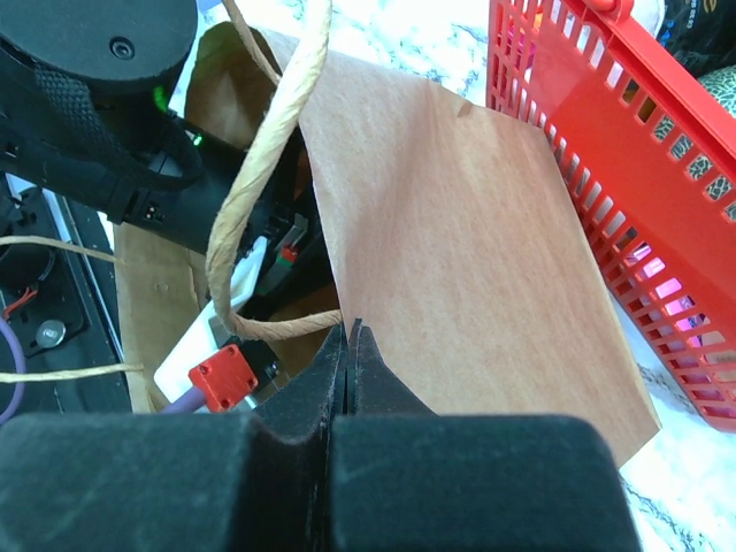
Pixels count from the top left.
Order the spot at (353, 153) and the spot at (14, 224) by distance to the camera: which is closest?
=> spot at (353, 153)
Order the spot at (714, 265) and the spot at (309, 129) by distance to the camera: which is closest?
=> spot at (309, 129)
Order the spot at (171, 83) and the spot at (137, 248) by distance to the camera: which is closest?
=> spot at (171, 83)
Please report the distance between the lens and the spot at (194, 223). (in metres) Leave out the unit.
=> 0.209
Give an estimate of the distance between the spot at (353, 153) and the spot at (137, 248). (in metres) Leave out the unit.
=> 0.161
